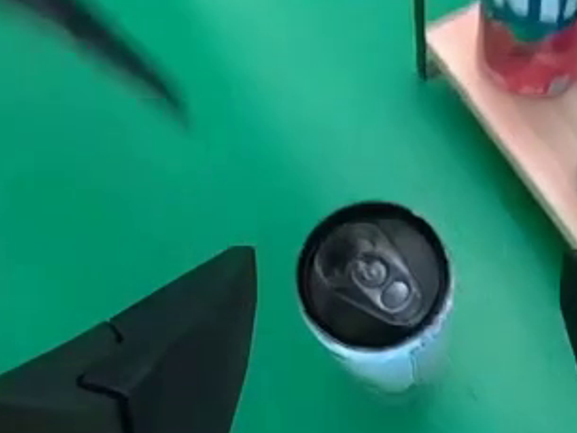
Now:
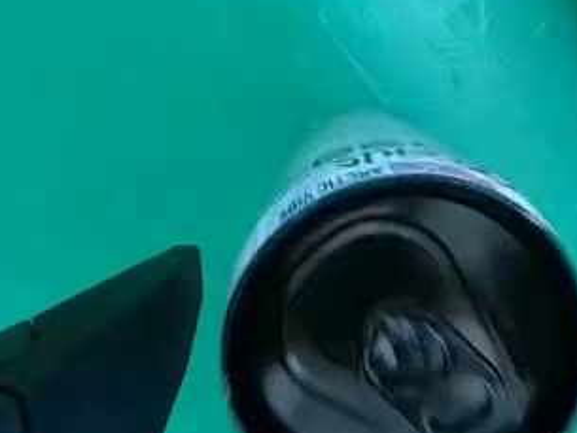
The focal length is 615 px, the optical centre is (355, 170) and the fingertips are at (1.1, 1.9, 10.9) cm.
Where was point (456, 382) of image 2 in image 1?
[393, 286]
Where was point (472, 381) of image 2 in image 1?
[400, 286]
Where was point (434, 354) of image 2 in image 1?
[387, 277]
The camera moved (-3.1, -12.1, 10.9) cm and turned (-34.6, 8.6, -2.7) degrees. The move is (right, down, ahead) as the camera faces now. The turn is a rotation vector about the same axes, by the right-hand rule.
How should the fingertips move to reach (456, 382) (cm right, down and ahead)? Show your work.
In image 1: (393, 286)
Lens distortion: small
Corrected for the turn = (393, 286) rotated by (34.6, -8.6, 2.7) degrees = (300, -104)
Shift in y = -104 - 382 = -486 px
Pixels from centre = -104 - 170 = -274 px
Depth = (focal length * move down - pixels from centre * move ahead) / shift = (615 * (-12.1) - (-274) * 10.9) / (-486) = (-7441.5 - (-2986.6)) / (-486) = -4454.9 / (-486) = 9.2 cm
Right of the camera = (x - centre x) * depth / focal length = (456 - 355) * 9.2 / 615 = 1.5 cm
Down from the camera = (y - centre y) * depth / focal length = (382 - 170) * 9.2 / 615 = 3.2 cm
From the fingertips = (right, down, depth) - fingertips = (1.5, 3.2, 9.2) - (1.1, 1.9, 10.9) = (0.4, 1.3, -1.7) cm
Would closing now pinch that exact spot? yes
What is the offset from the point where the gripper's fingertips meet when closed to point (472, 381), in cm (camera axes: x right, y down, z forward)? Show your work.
In image 1: (400, 286)
Lens distortion: small
Corrected for the turn = (400, 286) rotated by (34.6, -8.6, 2.7) degrees = (308, -104)
Shift in y = -104 - 381 = -485 px
Pixels from centre = -104 - 170 = -274 px
Depth = (focal length * move down - pixels from centre * move ahead) / shift = (615 * (-12.1) - (-274) * 10.9) / (-485) = (-7441.5 - (-2986.6)) / (-485) = -4454.9 / (-485) = 9.2 cm
Right of the camera = (x - centre x) * depth / focal length = (472 - 355) * 9.2 / 615 = 1.8 cm
Down from the camera = (y - centre y) * depth / focal length = (381 - 170) * 9.2 / 615 = 3.2 cm
From the fingertips = (right, down, depth) - fingertips = (1.8, 3.2, 9.2) - (1.1, 1.9, 10.9) = (0.7, 1.3, -1.7) cm
Would closing now pinch that exact spot? yes
